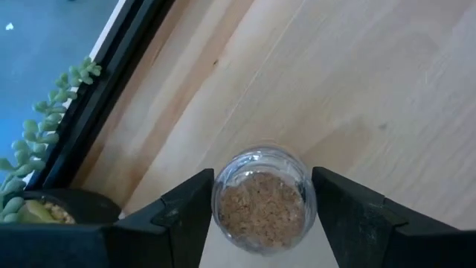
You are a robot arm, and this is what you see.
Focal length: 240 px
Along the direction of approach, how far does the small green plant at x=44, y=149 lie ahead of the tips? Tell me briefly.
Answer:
7.5cm along the approach axis.
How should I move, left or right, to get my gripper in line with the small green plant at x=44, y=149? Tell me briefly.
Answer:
Left, that's it.
